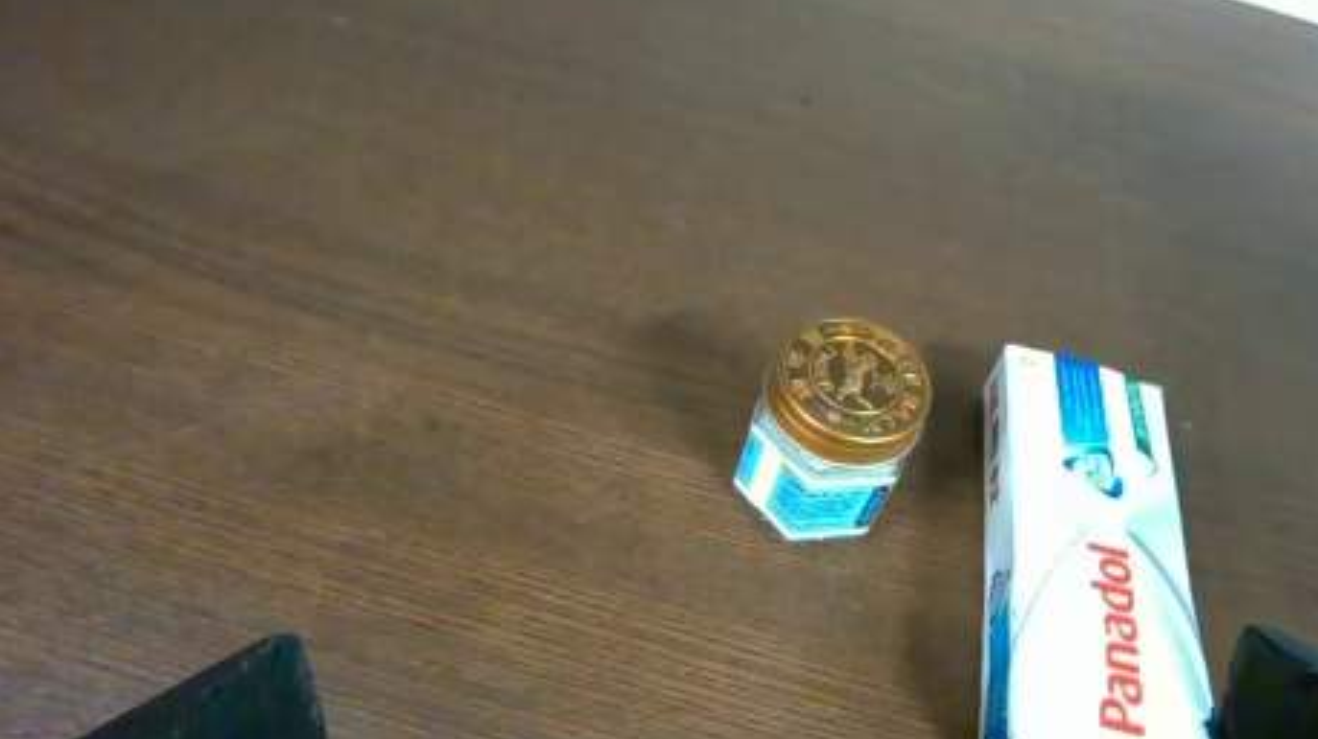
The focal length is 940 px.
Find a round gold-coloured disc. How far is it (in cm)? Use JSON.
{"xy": [850, 381], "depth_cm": 22.4}
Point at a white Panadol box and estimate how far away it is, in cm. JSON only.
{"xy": [1094, 662], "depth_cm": 21.6}
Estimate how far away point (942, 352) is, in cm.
31.2
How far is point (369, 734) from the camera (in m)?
0.200
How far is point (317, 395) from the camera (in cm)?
25.2
